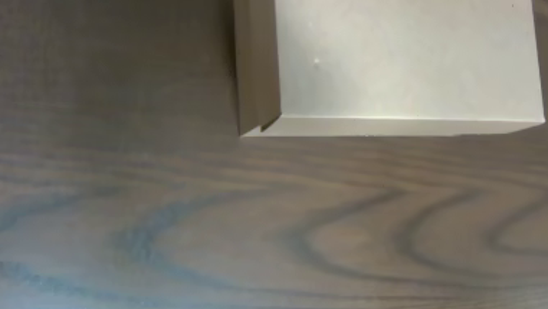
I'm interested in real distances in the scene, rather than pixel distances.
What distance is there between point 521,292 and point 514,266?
0.027m

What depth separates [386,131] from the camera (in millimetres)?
319

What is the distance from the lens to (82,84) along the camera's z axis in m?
0.323

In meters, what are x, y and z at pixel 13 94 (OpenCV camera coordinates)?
(-0.156, -0.036, 0.311)

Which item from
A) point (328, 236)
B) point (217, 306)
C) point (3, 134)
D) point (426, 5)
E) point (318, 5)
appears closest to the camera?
point (318, 5)

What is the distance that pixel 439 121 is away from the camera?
28.8 centimetres

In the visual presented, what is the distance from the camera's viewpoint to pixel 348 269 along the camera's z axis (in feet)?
1.195

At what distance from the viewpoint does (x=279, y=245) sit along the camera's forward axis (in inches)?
13.78

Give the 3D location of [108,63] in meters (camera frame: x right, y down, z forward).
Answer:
(-0.107, -0.059, 0.328)

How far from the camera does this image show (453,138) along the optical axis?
0.407 metres

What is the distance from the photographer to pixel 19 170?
0.307 m

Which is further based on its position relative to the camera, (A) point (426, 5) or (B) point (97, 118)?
(B) point (97, 118)

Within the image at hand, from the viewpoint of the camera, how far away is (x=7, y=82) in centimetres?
31.1

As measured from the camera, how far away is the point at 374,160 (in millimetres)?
381

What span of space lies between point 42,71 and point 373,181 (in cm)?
24.5

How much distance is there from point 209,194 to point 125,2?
0.464ft

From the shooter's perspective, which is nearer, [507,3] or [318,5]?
[318,5]

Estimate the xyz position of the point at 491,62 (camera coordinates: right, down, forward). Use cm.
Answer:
(14.5, -6.2, 29.8)

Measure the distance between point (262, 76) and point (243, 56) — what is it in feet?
0.171

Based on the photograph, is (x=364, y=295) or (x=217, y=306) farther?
(x=364, y=295)

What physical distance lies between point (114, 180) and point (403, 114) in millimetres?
191

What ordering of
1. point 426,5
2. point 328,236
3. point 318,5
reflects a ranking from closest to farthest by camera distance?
point 318,5 → point 426,5 → point 328,236

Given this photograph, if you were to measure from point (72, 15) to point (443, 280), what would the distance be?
0.347m
